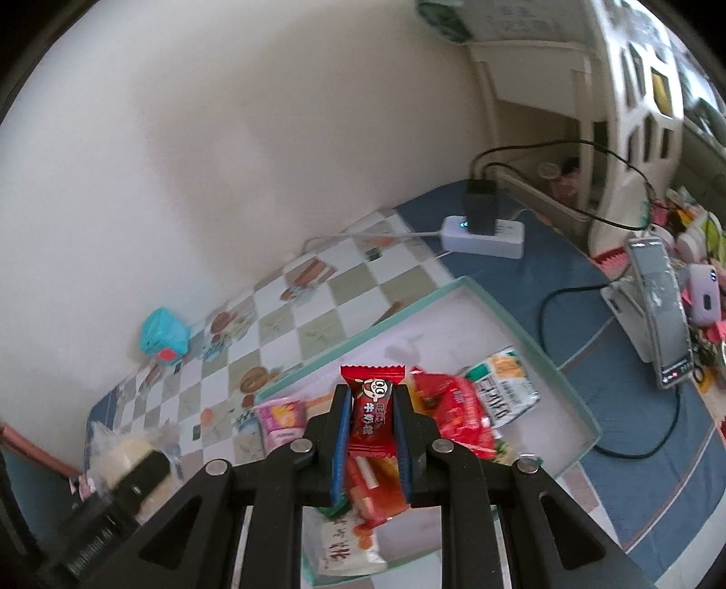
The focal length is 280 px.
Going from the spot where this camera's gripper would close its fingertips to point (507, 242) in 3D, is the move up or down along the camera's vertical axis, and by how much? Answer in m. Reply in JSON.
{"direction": "up", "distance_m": 0.137}

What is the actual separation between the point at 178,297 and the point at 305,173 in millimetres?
340

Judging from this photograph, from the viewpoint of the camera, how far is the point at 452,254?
1.237ft

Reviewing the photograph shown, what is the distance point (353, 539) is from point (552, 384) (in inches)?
9.12

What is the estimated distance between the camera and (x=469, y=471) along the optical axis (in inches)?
2.40

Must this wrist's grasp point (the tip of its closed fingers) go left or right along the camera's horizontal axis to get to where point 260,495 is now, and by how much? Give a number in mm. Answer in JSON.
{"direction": "left", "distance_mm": 26}

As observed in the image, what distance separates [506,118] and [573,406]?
49.1cm

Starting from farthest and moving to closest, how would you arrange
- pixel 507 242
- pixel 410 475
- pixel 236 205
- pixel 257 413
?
1. pixel 236 205
2. pixel 507 242
3. pixel 257 413
4. pixel 410 475

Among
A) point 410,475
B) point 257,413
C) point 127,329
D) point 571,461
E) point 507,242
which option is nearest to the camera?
point 410,475

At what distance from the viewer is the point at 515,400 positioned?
0.213 metres

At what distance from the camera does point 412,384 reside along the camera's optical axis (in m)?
0.230

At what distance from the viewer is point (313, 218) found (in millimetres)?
461

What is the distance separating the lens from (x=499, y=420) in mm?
209

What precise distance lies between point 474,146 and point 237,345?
57.5 cm

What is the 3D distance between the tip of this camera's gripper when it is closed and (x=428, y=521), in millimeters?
169

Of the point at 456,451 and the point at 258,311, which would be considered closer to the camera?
the point at 456,451

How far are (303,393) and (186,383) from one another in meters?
0.269

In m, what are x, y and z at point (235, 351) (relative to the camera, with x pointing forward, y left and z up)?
(0.415, 0.215, -0.052)

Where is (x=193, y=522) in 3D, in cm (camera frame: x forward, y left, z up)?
(4.5, 4.3, -5.0)

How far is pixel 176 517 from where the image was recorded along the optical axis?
40 mm

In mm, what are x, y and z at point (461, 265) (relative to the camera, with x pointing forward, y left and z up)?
(360, -127, 73)

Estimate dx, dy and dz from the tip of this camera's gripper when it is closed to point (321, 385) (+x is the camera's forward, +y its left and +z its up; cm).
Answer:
(19.2, 5.6, -4.2)

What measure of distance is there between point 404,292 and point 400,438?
291 mm

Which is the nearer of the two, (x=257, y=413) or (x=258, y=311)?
(x=257, y=413)

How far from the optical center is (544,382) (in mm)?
232

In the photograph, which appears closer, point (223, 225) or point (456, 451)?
point (456, 451)

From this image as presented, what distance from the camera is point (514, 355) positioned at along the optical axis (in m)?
0.241
